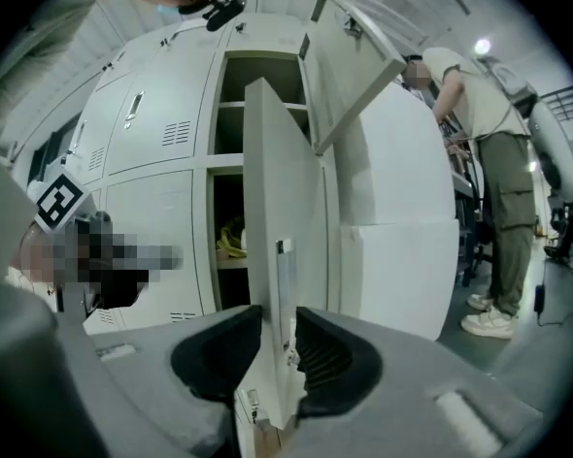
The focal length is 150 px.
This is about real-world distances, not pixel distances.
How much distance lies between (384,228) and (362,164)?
15.6cm

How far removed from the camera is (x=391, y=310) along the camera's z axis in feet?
0.95

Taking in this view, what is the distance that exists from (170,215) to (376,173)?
45.9 centimetres

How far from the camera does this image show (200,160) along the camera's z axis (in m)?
0.27

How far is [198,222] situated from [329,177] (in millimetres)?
309

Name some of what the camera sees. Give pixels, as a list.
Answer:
- locker door [282, 188]

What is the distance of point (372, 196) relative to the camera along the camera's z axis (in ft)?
0.98

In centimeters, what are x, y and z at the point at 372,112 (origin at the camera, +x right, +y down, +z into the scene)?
(22.6, -30.5, 29.5)

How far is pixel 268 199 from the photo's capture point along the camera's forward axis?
11.0 centimetres

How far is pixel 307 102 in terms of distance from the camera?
12.96 inches

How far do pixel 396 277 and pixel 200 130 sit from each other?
56.9cm

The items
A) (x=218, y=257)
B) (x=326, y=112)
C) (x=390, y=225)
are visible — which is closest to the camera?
(x=326, y=112)

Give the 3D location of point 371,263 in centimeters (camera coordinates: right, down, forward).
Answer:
(17.6, 7.0, 27.6)

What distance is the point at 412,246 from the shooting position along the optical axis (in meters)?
0.30

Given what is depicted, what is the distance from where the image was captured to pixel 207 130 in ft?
0.91

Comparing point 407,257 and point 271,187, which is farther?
point 407,257

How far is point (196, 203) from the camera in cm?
27.4

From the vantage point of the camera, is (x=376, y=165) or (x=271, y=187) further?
(x=376, y=165)
